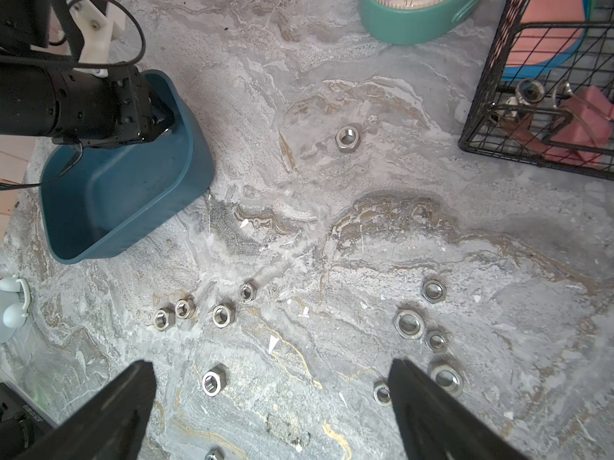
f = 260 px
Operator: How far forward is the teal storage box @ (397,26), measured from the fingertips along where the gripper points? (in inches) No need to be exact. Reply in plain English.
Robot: Along the gripper's pointing direction, the teal storage box @ (397,26) lies ahead of the fingertips by 10 in.
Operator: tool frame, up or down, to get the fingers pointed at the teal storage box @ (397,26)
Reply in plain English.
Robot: In the end effector's frame, pointing straight at the teal storage box @ (397,26) requires the gripper to move up.
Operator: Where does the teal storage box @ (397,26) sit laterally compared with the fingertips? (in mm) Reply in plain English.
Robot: Seen from the wrist camera, the teal storage box @ (397,26) is offset from the fingertips by 126 mm right.
